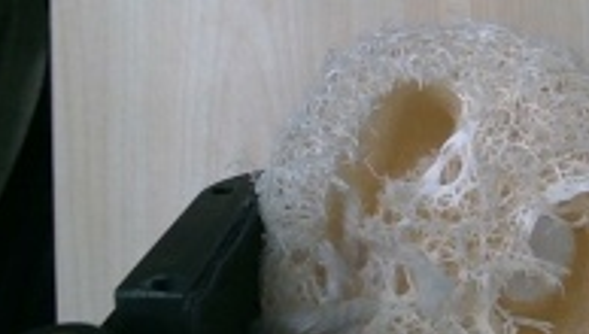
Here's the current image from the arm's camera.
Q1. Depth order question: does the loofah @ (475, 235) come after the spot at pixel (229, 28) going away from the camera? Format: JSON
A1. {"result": false}

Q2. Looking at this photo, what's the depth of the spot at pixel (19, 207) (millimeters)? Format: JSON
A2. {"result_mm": 336}

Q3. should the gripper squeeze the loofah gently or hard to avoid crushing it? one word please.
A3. gently

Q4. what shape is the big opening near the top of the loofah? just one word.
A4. oval

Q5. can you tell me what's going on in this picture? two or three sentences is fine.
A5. a pale, fibrous loofah with a few hollow openings fills the right side of the view, seen close up. a black gripper part comes in from the lower left and is right up against it. behind them is a light wood-grain surface, with a dark area along the left edge.

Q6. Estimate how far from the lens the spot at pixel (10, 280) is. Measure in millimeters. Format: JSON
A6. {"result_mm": 335}

